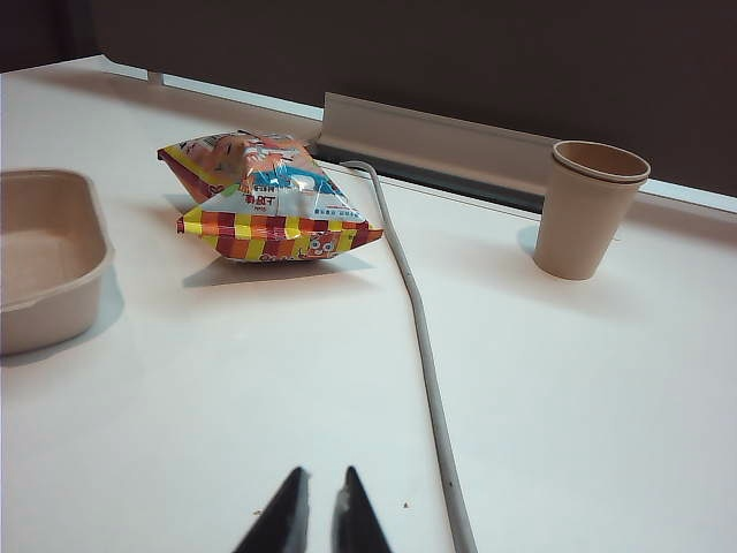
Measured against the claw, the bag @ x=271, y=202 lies left.
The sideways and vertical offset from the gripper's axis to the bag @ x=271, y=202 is 7.0 centimeters to the left and 6.7 centimeters down.
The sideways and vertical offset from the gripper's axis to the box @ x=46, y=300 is 17.2 centimeters to the left and 7.8 centimeters down.
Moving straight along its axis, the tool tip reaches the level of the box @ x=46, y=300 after 16.9 centimeters.
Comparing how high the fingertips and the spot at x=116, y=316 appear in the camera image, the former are lower.
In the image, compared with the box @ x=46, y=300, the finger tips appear lower.
